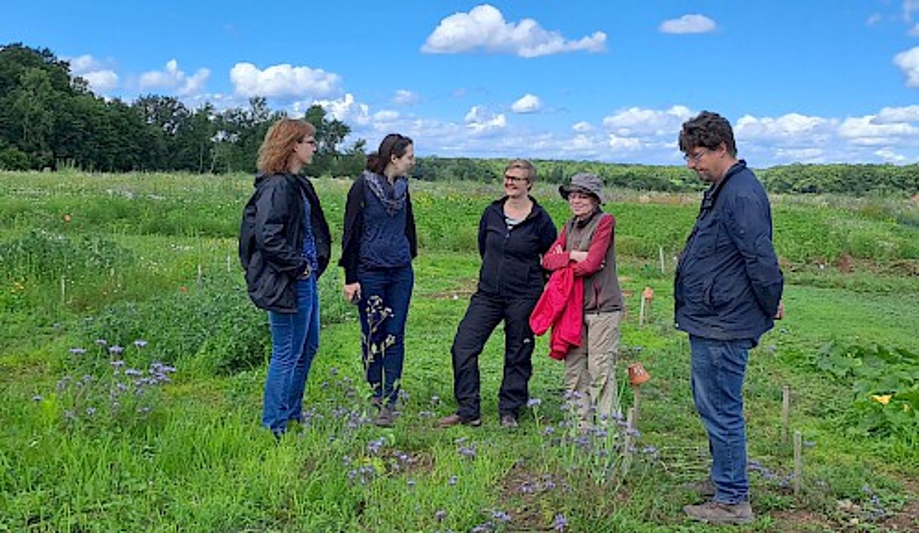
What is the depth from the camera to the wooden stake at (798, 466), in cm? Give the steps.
Edge pixels: (797, 430), (797, 493)
Actual size parallel to the image plane ≈ 31.7 cm
Size in the image = 493 − 430 = 63 px
Focal length ≈ 890 px
Distance = focal length × actual size / size in the image = 890 × 31.7 / 63 = 447.8 cm
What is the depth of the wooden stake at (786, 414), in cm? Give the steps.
Edge pixels: (786, 385), (784, 443)
Actual size parallel to the image plane ≈ 35.6 cm
Size in the image = √((786 − 784)² + (443 − 385)²) = 58 px
Distance = focal length × actual size / size in the image = 890 × 35.6 / 58 = 546.3 cm
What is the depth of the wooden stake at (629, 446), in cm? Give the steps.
Edge pixels: (631, 407), (625, 476)
Actual size parallel to the image plane ≈ 33.0 cm
Size in the image = √((631 − 625)² + (476 − 407)²) = 69 px
Distance = focal length × actual size / size in the image = 890 × 33.0 / 69 = 425.7 cm
